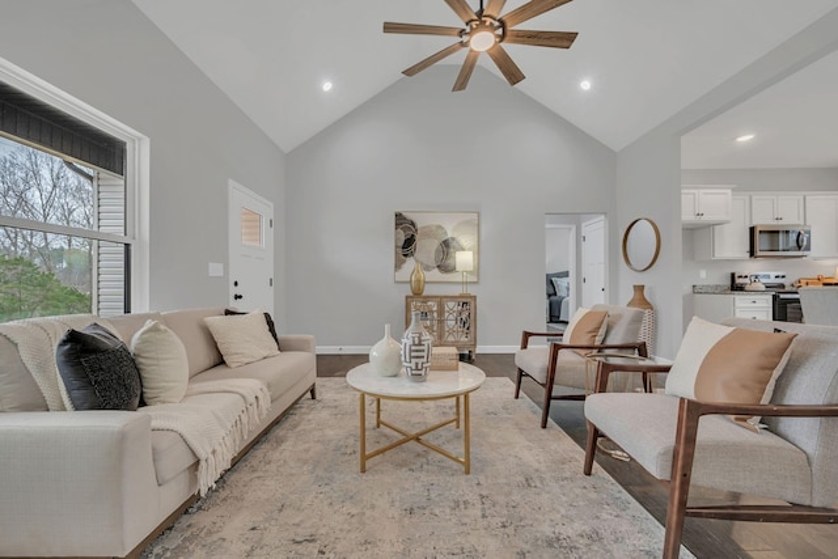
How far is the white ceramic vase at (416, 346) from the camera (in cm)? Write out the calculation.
Edge pixels: (416, 310), (416, 382)
True size: about 39.3 cm
Size in pixels = 382 - 310 = 72 px
Focal length: about 380 px
Distance from the camera = focal length * true size / size in pixels = 380 * 39.3 / 72 = 207.4 cm
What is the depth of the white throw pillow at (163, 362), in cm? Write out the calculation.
Edge pixels: (150, 320), (171, 403)
True size: about 40.2 cm
Size in pixels = sqrt((171 - 150)^2 + (403 - 320)^2) = 86 px
Distance from the camera = focal length * true size / size in pixels = 380 * 40.2 / 86 = 177.6 cm
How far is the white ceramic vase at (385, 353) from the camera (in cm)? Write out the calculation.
Edge pixels: (385, 324), (387, 377)
True size: about 30.8 cm
Size in pixels = sqrt((387 - 385)^2 + (377 - 324)^2) = 53 px
Distance from the camera = focal length * true size / size in pixels = 380 * 30.8 / 53 = 220.8 cm
